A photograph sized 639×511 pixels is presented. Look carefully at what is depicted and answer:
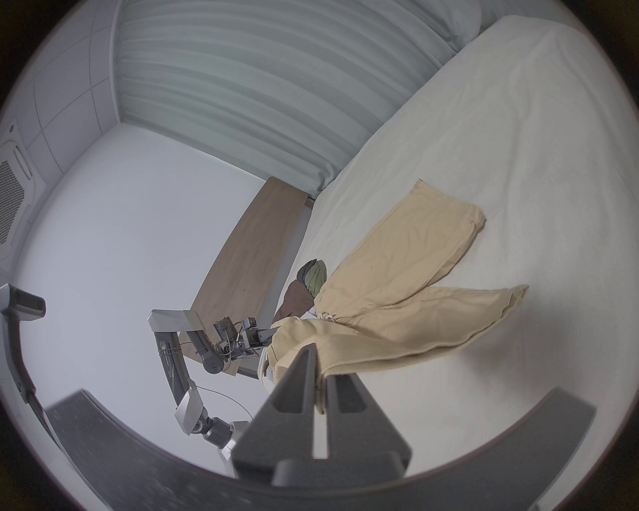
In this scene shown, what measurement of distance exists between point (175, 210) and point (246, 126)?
32.46 inches

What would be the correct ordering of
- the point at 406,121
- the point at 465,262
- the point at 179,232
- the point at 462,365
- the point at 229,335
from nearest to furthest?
the point at 462,365 → the point at 465,262 → the point at 229,335 → the point at 406,121 → the point at 179,232

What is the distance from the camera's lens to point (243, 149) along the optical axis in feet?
3.98

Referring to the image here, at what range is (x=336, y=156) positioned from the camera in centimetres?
118.0

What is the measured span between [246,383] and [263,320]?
41.1 centimetres

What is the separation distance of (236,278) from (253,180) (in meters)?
0.90

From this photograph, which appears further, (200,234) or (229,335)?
(200,234)

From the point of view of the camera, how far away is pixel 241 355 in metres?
0.50

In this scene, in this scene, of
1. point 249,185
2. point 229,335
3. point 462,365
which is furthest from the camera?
point 249,185

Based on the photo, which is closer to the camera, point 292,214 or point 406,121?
point 406,121

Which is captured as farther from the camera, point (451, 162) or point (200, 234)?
point (200, 234)

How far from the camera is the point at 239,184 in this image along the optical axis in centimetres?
134.3

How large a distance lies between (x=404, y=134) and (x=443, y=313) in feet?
2.30

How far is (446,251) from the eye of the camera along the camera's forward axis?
8.90 inches

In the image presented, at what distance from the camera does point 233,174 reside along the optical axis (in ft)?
4.41

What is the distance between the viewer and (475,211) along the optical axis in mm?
190

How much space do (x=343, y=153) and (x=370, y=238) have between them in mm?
1002

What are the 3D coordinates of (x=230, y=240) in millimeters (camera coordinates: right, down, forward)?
(-614, -113, 1117)

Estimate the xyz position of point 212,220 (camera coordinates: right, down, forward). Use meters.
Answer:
(-0.794, -0.269, 1.146)

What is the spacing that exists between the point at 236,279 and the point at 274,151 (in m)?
1.00

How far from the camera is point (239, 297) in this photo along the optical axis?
1009 mm

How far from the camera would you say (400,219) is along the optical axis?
37.6 centimetres

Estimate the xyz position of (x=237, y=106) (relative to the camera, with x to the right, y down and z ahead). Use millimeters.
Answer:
(-578, -1067, 915)
